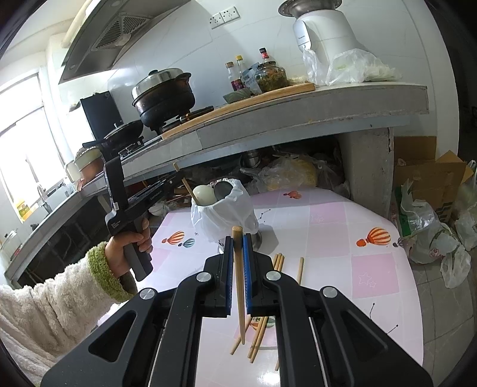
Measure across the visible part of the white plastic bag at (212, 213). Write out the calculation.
Actual size ≈ 13.2 cm
Opposite edges: (191, 220), (251, 202)
Size in the image = √((251 − 191)² + (220 − 202)²) = 63 px
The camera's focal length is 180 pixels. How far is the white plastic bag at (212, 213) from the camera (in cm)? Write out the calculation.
Depth = focal length × actual size ÷ size in the image = 180 × 13.2 ÷ 63 = 37.7 cm
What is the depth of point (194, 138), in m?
0.47
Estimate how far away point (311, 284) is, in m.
0.30
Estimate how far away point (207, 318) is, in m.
0.31
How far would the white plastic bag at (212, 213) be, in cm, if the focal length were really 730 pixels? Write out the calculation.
Depth = focal length × actual size ÷ size in the image = 730 × 13.2 ÷ 63 = 153.0 cm
